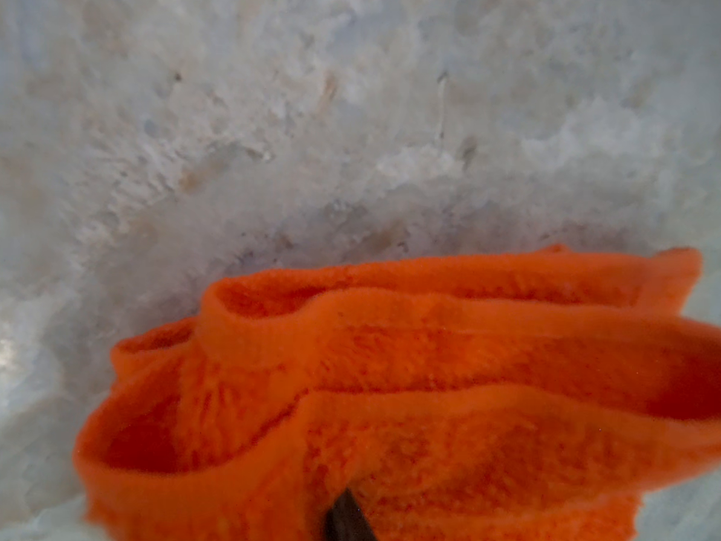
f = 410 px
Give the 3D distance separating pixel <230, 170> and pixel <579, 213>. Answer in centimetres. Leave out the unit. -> 8.9
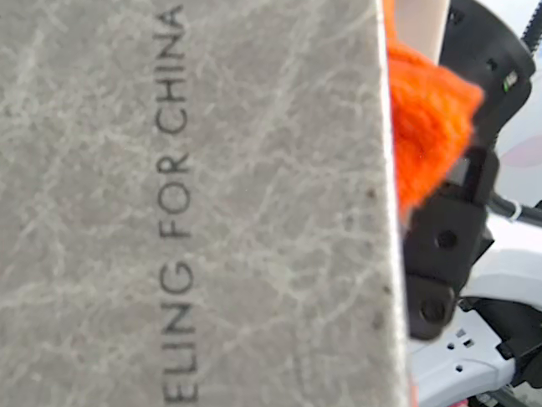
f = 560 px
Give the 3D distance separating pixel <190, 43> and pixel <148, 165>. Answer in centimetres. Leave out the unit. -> 1.8
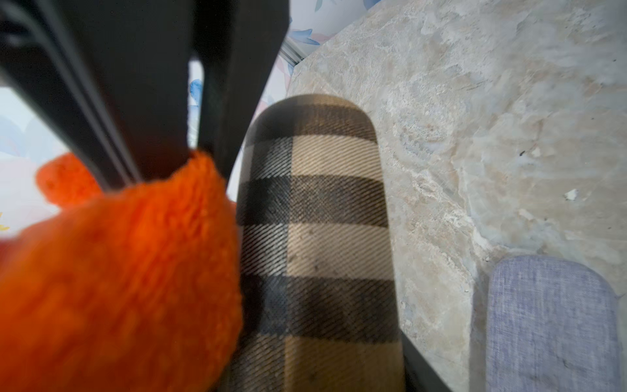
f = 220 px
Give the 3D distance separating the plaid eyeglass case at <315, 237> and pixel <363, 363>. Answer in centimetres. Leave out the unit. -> 3.5
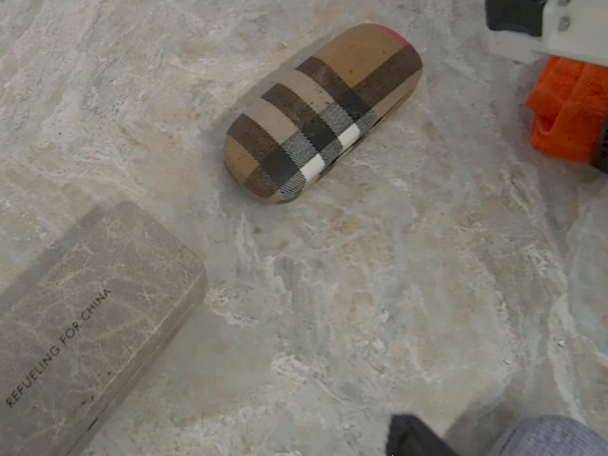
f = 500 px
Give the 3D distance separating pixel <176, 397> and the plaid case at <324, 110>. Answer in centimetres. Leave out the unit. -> 18.1
